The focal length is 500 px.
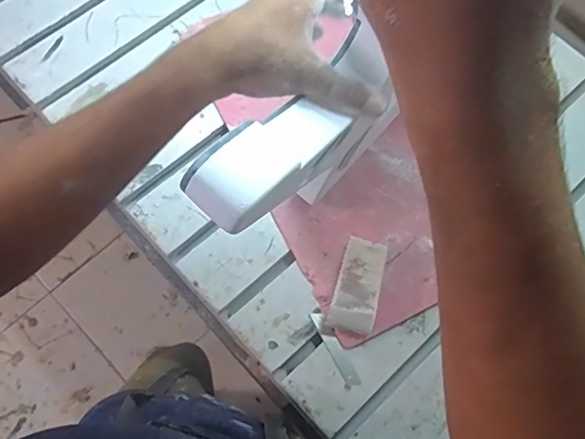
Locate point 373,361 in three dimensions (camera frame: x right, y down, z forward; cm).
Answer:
(10.2, 18.2, 63.4)

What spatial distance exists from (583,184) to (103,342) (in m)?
1.217

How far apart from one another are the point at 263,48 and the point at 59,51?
1.906ft

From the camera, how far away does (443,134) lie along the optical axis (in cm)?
17.0

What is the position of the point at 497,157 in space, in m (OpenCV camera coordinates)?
(0.068, -0.020, 0.168)

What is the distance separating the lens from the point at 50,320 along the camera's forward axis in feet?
4.576

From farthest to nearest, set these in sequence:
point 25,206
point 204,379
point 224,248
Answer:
point 204,379, point 224,248, point 25,206

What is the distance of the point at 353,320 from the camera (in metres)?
0.617

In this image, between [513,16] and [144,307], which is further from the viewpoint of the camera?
[144,307]

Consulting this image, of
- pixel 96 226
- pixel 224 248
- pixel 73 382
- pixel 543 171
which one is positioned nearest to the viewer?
pixel 543 171

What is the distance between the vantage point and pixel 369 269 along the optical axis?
628 millimetres

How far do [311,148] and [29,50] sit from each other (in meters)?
0.638

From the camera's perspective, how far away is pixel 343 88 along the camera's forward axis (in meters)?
0.353

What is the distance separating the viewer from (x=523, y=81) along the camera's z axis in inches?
6.61

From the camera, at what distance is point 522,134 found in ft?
0.561

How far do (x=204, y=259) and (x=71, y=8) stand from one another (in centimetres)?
47.4

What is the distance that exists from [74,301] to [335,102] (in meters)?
1.284

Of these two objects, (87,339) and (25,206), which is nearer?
(25,206)

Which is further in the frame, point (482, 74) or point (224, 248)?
point (224, 248)

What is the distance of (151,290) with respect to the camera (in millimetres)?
1454

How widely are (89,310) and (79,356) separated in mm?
127

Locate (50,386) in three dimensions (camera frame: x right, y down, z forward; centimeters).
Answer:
(-65.8, 45.3, 133.3)

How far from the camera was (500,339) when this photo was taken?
7.74 inches
